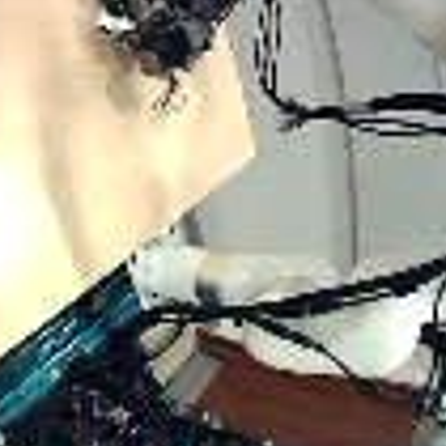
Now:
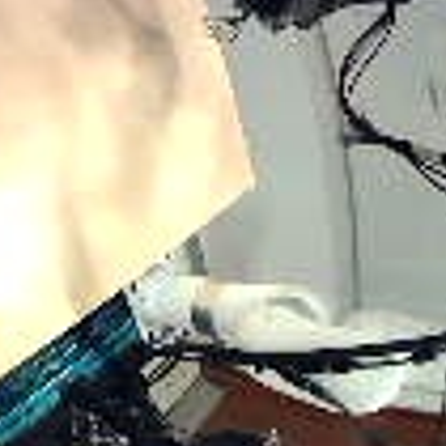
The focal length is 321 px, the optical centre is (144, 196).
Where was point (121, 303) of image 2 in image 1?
[121, 276]
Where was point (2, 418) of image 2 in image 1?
[2, 398]
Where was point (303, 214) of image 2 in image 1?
[301, 184]
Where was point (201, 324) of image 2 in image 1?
[206, 297]
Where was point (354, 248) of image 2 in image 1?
[352, 219]
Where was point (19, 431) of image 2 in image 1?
[19, 411]
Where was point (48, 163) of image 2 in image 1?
[43, 131]
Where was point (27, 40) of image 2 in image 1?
[17, 2]
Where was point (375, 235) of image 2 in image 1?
[374, 206]
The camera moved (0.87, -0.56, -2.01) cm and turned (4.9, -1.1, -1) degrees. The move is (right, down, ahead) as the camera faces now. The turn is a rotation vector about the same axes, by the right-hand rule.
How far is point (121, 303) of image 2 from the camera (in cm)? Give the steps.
Match in image 1: (121, 276)
Lens distortion: small
Corrected for the turn = (121, 276) rotated by (-4.9, 1.1, 1) degrees = (125, 305)
Shift in x = 125 - 121 = 4 px, too small to triangulate
Depth ≈ 53.5 cm
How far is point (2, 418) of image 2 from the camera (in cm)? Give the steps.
Match in image 1: (2, 398)
Lens distortion: too large to triangulate
Depth ≈ 38.6 cm
